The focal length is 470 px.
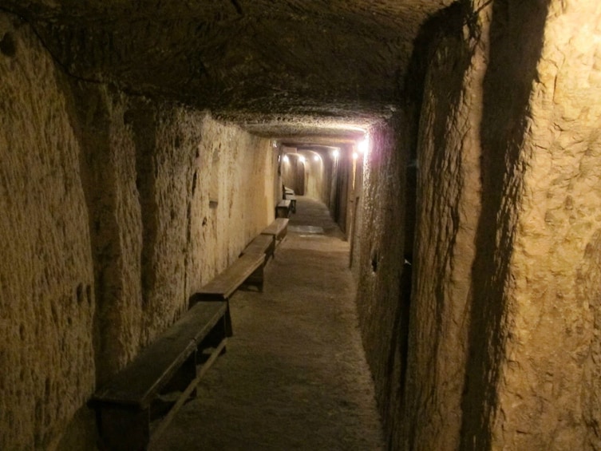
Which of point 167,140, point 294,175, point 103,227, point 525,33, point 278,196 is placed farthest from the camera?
point 294,175

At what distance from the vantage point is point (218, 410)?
10.9 ft

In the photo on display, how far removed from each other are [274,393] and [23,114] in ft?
8.41

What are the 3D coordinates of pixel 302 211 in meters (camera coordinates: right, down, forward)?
(0.09, -0.52, 16.84)

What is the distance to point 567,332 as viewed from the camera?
132cm

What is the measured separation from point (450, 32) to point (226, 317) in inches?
134

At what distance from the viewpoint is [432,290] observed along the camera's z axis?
185 centimetres

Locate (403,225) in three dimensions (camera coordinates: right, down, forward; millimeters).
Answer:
(627, 0, 2852)

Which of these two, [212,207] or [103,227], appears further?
[212,207]

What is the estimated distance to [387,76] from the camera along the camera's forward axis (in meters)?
2.52

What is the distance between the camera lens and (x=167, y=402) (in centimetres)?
329

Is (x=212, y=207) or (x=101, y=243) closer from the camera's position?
(x=101, y=243)

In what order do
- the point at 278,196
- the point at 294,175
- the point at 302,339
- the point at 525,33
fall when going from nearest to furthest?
the point at 525,33
the point at 302,339
the point at 278,196
the point at 294,175

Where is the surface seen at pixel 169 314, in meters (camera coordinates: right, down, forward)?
(-1.07, 0.73, 3.82)

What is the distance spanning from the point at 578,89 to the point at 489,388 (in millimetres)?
859

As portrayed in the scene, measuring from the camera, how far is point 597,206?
1267mm

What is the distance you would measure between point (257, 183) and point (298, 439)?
584 centimetres

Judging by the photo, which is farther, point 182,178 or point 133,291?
point 182,178

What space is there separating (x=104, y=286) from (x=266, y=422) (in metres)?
1.42

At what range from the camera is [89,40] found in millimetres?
2098

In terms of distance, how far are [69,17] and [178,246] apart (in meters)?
2.28

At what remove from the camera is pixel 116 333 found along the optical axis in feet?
9.15

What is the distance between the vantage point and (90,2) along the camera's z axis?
1751 mm
